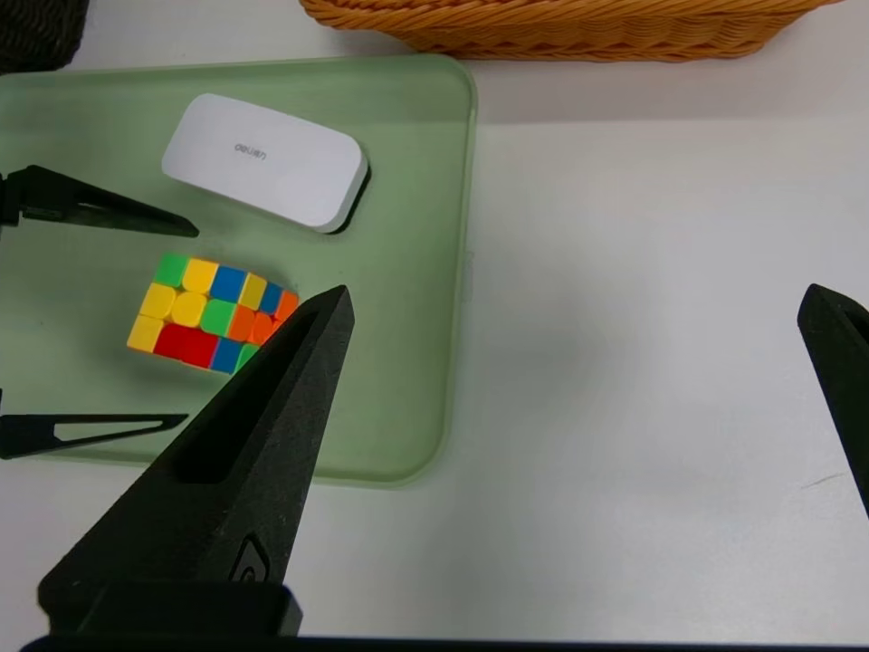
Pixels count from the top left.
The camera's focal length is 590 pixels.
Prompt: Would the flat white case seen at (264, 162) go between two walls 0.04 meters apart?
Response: No.

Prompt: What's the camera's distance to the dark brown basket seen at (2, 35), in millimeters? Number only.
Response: 387

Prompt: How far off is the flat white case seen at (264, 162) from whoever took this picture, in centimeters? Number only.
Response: 35

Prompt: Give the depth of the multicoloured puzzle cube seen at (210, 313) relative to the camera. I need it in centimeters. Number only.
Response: 31

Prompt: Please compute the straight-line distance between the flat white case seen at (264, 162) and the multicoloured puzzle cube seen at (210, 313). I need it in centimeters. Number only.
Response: 10

